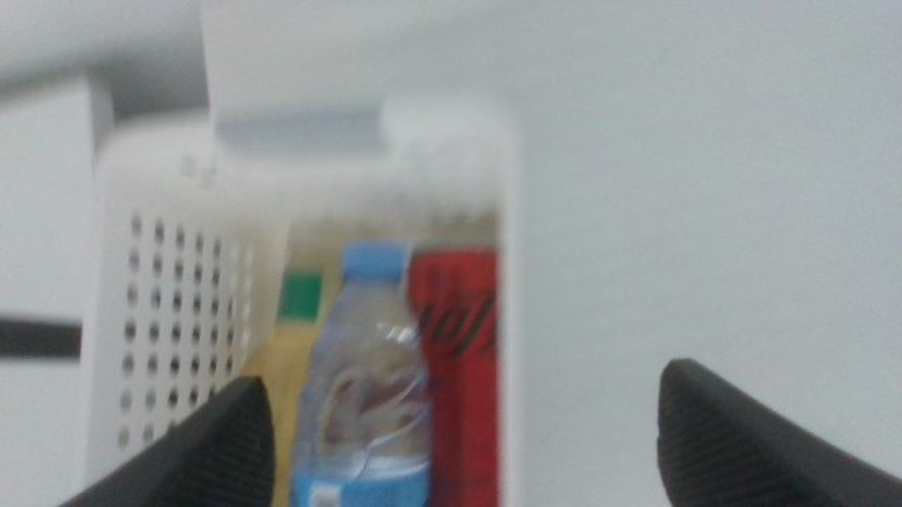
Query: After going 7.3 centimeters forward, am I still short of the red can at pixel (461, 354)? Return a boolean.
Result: true
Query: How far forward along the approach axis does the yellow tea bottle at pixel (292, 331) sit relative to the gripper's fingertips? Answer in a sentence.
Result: Counting only the direction the gripper points, the yellow tea bottle at pixel (292, 331) is ahead of the jaw tips by 20.8 centimeters.
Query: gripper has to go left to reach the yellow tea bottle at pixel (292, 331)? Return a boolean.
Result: true
